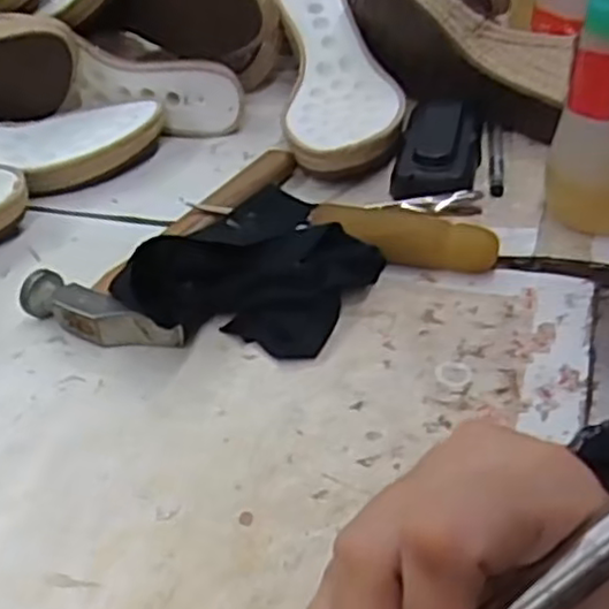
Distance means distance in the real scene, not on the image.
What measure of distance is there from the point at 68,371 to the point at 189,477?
0.335 ft

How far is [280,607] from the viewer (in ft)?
0.922

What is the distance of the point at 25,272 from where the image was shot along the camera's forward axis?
46.8 centimetres

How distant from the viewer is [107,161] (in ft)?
1.780

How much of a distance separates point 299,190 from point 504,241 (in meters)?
0.148

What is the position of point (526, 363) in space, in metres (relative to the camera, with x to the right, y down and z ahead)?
(0.106, 0.028, 0.374)

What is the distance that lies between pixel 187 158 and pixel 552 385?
0.321 m

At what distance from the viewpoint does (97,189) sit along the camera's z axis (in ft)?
1.765

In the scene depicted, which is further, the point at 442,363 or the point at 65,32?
the point at 65,32

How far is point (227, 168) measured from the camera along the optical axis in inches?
21.70

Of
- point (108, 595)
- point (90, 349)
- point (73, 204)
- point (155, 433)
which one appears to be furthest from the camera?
point (73, 204)

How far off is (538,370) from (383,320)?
81mm

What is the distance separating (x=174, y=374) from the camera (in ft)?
1.259

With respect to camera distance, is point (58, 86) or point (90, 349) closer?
point (90, 349)

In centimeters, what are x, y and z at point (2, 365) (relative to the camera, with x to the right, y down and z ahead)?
(-15.9, 3.2, 40.1)

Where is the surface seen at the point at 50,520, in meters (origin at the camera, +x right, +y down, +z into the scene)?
(-0.106, 0.090, 0.317)

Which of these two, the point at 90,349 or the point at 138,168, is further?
the point at 138,168

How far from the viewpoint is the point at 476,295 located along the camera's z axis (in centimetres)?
41.8

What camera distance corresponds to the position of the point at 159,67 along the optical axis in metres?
0.571

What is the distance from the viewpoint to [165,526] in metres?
0.312

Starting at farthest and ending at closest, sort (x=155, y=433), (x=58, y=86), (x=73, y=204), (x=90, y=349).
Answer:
(x=58, y=86), (x=73, y=204), (x=90, y=349), (x=155, y=433)

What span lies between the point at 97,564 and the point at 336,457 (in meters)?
0.107

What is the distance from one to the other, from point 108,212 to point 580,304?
1.002ft
